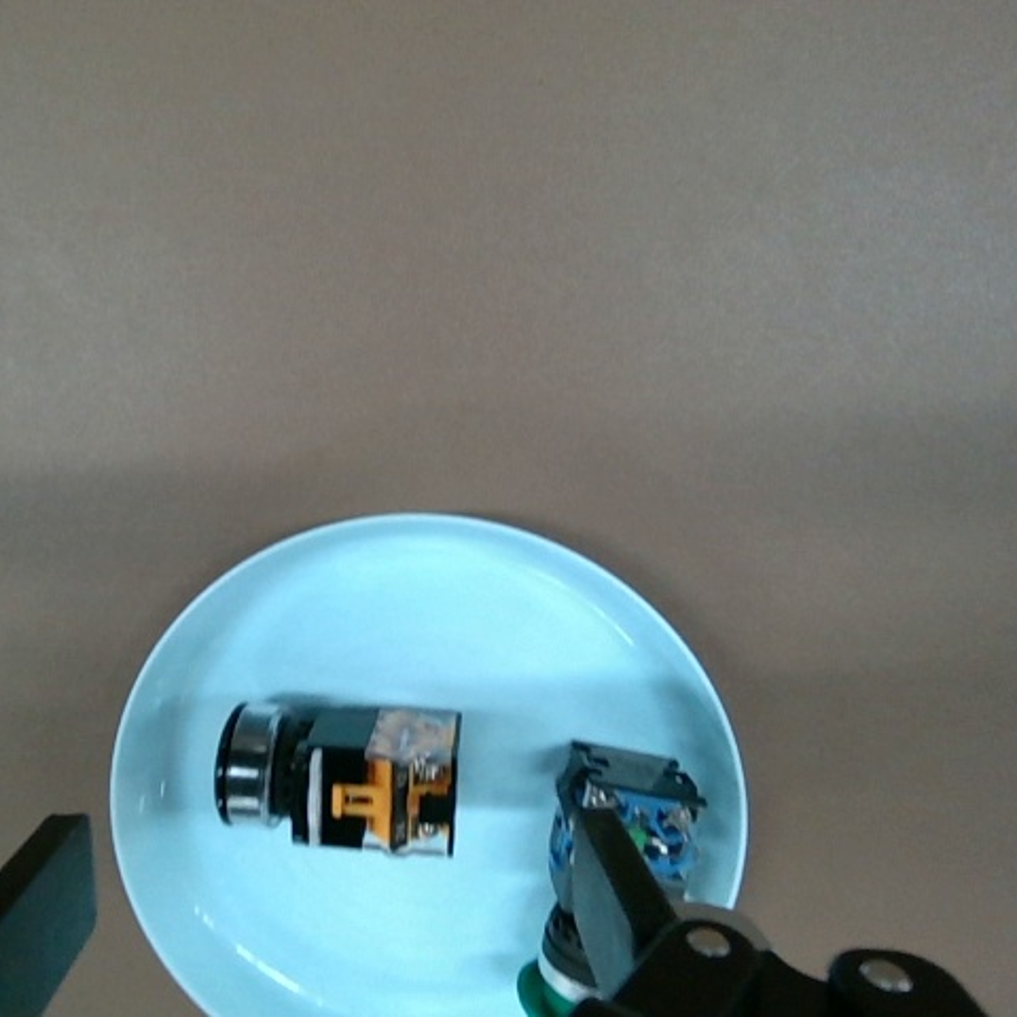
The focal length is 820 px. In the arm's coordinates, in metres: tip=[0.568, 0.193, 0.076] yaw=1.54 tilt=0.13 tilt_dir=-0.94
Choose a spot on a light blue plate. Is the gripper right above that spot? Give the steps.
Light blue plate: pixel (456, 613)
Where the gripper would land: (384, 680)
Error right in the picture ≈ 0.021 m
Error up in the picture ≈ 0.021 m
Picture right, in the arm's axes = (cos(yaw), sin(yaw)) = (cos(1.54), sin(1.54)) = (0.031, 1.000)
Picture up, in the arm's axes = (-sin(yaw), cos(yaw)) = (-1.000, 0.031)
Move = error right × picture right + error up × picture up = 0.021 × (0.031, 1.000) + 0.021 × (-1.000, 0.031) = (-0.020, 0.022) m
New position = tip + move = (0.568, 0.193) + (-0.020, 0.022) = (0.548, 0.215) m
Distance to move = √((-0.020)² + 0.022²) = 0.030 m
Lined up (within 0.02 m)? 0.030 ≥ 0.02, so no
